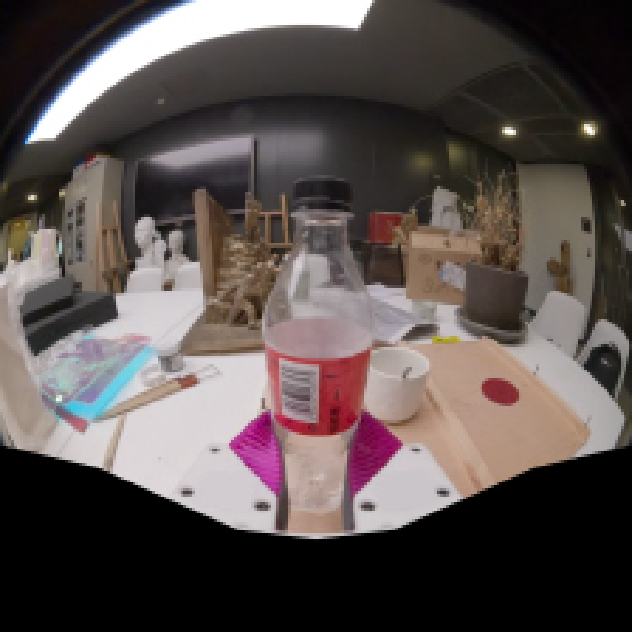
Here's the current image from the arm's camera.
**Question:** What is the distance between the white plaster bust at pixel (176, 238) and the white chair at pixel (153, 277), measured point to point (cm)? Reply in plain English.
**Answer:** The vector from the white plaster bust at pixel (176, 238) to the white chair at pixel (153, 277) has a length of 72.9 centimeters.

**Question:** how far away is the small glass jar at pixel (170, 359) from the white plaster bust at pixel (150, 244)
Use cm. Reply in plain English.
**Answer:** The actual distance between the white plaster bust at pixel (150, 244) and the small glass jar at pixel (170, 359) is close to 215.9 centimeters.

